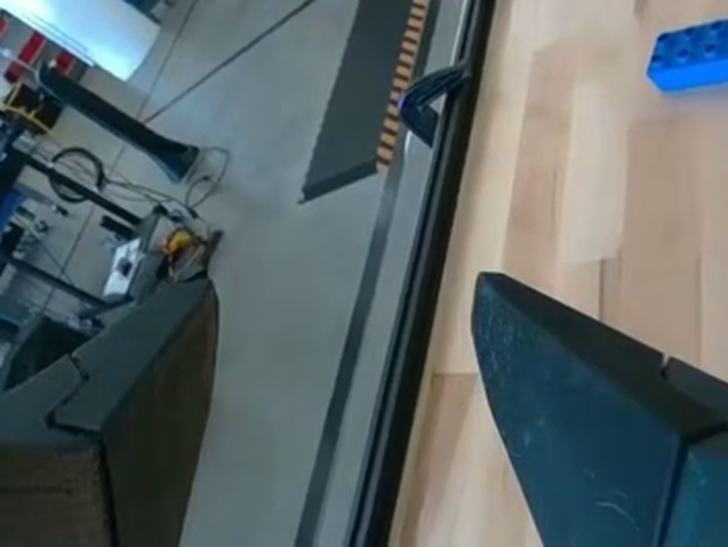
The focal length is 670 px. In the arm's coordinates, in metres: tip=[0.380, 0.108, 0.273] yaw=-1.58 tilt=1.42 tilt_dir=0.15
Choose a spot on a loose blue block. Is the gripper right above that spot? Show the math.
Loose blue block: at (712, 50)
Spot straight below the gripper: below the picture
Gap right in the picture: about 0.112 m
Gap up in the picture: about 0.285 m
Picture right, in the arm's axes = (cos(yaw), sin(yaw)) = (cos(-1.58), sin(-1.58)) = (-0.009, -1.000)
Picture up, in the arm's axes = (-sin(yaw), cos(yaw)) = (1.000, -0.009)
Move = gap right * picture right + gap up * picture up = 0.112 * (-0.009, -1.000) + 0.285 * (1.000, -0.009) = (0.284, -0.115) m
New position = tip + move = (0.380, 0.108) + (0.284, -0.115) = (0.664, -0.007) m
Distance to move = sqrt(0.284^2 + (-0.115)^2) = 0.306 m
Lined up (within 0.02 m)? 0.306 >= 0.02, so no
